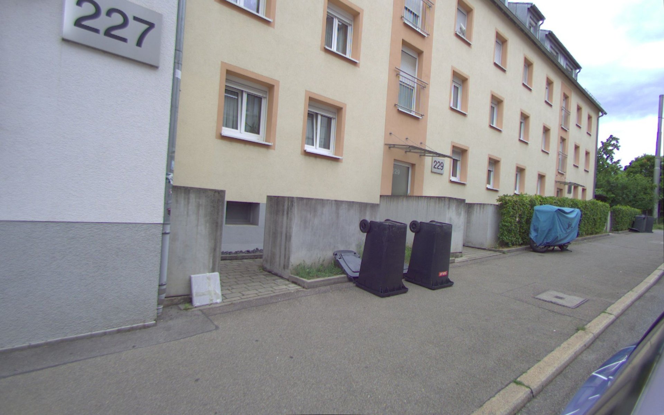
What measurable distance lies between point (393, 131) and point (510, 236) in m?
4.47

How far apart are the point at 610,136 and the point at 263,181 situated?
39.8 metres

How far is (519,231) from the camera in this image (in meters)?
10.3

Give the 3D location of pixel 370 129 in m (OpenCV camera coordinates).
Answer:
(1.22, -2.01, 9.75)

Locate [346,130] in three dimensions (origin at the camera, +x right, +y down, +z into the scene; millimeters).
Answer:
(500, -1887, 9166)

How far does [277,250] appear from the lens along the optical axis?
18.5 ft

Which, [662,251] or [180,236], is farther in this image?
[662,251]

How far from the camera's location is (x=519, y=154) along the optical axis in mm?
16475

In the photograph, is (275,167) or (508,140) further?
(508,140)

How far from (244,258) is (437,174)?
26.1 ft

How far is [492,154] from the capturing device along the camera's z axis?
1467cm

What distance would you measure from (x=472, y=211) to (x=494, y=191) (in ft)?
18.9

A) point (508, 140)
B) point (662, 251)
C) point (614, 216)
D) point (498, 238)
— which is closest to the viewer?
point (498, 238)

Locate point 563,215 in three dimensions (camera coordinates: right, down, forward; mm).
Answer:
(6783, 333, 9878)

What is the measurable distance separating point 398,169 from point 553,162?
13.3 m

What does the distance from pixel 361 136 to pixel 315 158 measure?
5.54 feet

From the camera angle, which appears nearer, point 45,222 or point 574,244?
point 45,222

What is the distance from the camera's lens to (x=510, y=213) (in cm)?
970

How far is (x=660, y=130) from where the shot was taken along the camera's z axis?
1130 inches

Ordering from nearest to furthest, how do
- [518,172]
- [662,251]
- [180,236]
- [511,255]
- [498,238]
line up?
[180,236], [511,255], [498,238], [662,251], [518,172]

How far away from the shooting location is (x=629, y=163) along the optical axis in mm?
30378

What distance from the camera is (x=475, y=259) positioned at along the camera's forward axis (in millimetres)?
7964

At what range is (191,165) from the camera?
6609mm
